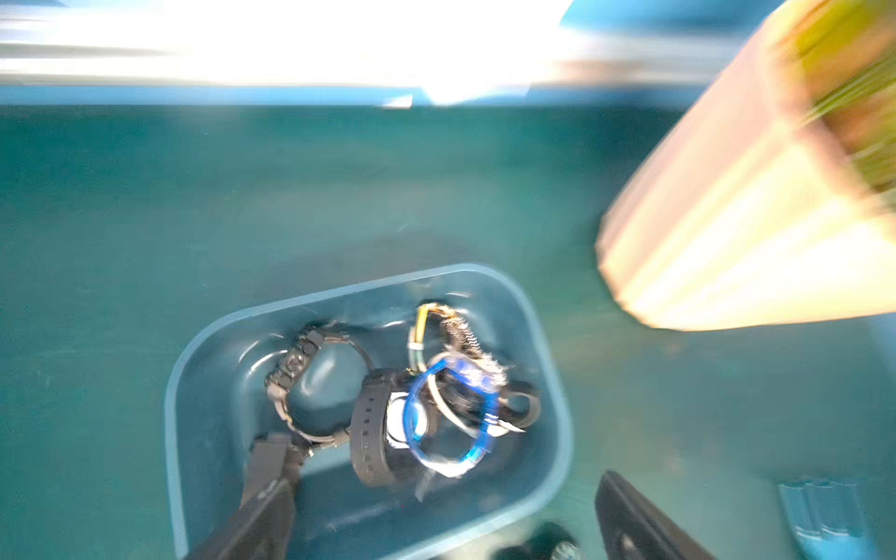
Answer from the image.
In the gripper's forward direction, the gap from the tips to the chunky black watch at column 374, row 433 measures 83 mm.
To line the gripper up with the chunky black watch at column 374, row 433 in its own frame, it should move 46 mm to the left and 83 mm down.
